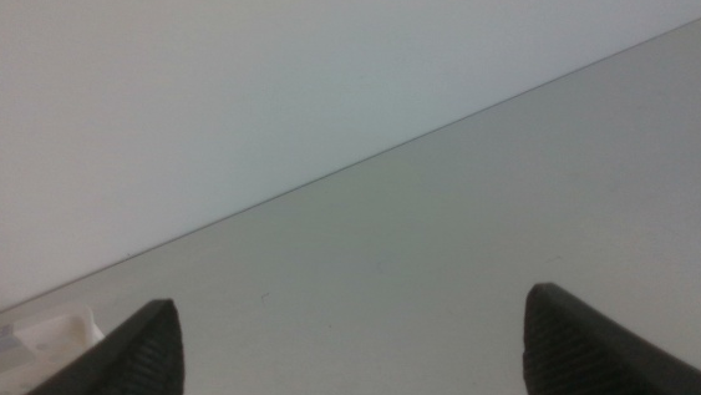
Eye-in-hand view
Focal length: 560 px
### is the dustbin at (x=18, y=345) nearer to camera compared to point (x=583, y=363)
no

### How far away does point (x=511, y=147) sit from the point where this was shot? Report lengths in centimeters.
I'd estimate 62.0 cm.

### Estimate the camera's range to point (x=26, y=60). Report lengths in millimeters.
436 mm.

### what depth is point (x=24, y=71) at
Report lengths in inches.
The depth is 17.4 in.

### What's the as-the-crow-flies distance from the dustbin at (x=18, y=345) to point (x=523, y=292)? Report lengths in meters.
~0.406 m

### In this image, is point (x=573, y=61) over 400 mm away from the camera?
yes

